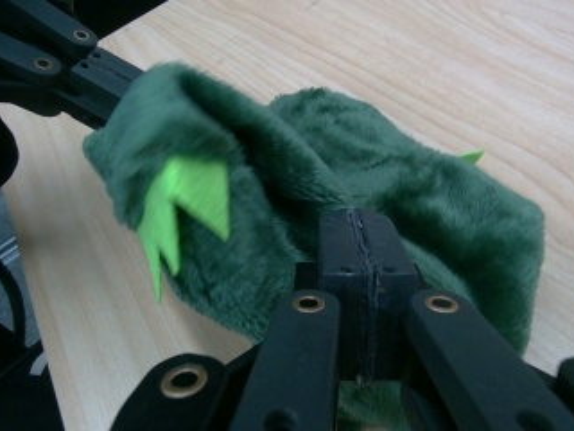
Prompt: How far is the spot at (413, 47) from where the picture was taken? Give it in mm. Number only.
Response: 274

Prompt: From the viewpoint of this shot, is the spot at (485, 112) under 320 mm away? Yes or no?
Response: Yes

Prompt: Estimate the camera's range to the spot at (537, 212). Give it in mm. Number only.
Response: 112

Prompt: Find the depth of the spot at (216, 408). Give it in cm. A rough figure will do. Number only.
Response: 5

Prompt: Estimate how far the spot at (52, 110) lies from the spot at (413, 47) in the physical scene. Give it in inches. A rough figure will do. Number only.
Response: 9

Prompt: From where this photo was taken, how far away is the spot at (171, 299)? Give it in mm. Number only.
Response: 212

